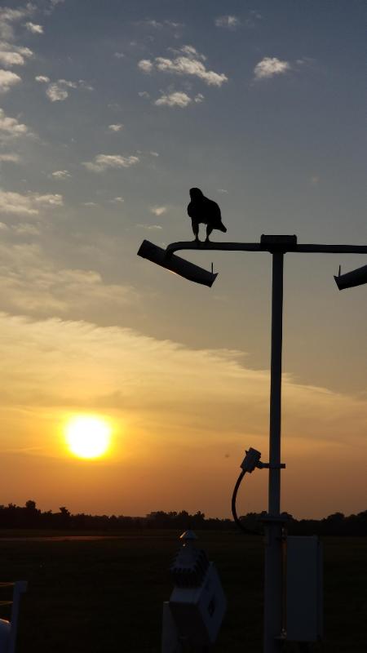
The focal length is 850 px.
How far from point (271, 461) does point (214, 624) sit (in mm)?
1999

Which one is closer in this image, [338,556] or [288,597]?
[288,597]

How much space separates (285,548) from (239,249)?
364 centimetres

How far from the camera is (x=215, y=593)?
911cm

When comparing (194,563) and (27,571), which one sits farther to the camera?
(27,571)

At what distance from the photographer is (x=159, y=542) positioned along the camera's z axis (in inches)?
2852

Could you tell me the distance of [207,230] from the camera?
10867 millimetres

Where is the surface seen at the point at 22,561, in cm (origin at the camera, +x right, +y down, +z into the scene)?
(-848, 1239, 4475)

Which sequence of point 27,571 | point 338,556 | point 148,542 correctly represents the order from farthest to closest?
point 148,542
point 338,556
point 27,571

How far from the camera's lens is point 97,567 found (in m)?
40.7

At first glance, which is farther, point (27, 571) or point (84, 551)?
point (84, 551)

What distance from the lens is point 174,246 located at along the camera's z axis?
35.0 ft

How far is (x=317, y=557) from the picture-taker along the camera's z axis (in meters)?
9.89

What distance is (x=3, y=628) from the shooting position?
925 cm

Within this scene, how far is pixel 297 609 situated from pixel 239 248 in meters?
4.32

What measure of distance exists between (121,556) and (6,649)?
3964cm

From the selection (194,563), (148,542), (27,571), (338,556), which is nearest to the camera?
(194,563)

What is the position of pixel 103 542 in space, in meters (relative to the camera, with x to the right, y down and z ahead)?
(-6.49, 17.43, 68.62)

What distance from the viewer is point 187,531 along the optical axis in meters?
9.29

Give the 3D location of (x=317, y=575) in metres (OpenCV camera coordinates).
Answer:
(1.55, 2.87, 9.83)

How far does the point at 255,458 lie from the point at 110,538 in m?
72.5

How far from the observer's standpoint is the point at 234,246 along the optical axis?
1054cm

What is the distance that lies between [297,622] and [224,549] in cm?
4832
